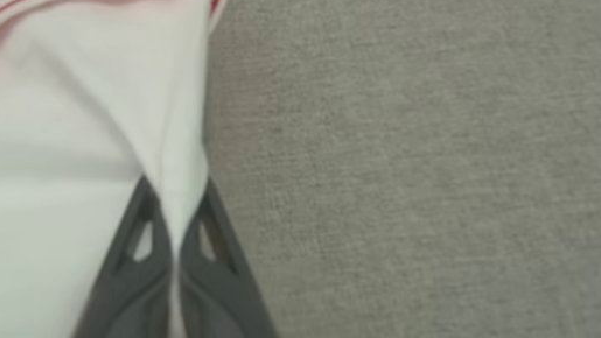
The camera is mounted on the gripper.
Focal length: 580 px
Operator: Check the photo: how much farther is the spot at <281, 71> than the spot at <26, 211>? Measure in centimetres.
Robot: Measured from the camera, the spot at <281, 71> sits behind the spot at <26, 211> by 7.3 cm.
Operator: Checking: how far is the spot at <287, 208> from my camera right now? Measure in centimetres.
Robot: The camera depth at the spot at <287, 208> is 16.3 cm.
Operator: The spot at <430, 307> is how far from the camera? Measure in centimetres.
Robot: The depth of the spot at <430, 307> is 15.7 cm.
Operator: Report the depth value at the spot at <452, 124>. Measure in centimetres.
Robot: Relative to the camera, the spot at <452, 124> sits at a depth of 18.2 cm.
Operator: At what distance from the camera does the spot at <413, 83> appear? Measure in centimetres.
Robot: Along the camera's viewing axis, the spot at <413, 83> is 18.7 cm out.
Operator: Give me the range from the camera to the spot at <239, 48>. Measure in centimetres.
Robot: Relative to the camera, the spot at <239, 48> sits at a depth of 18.5 cm.
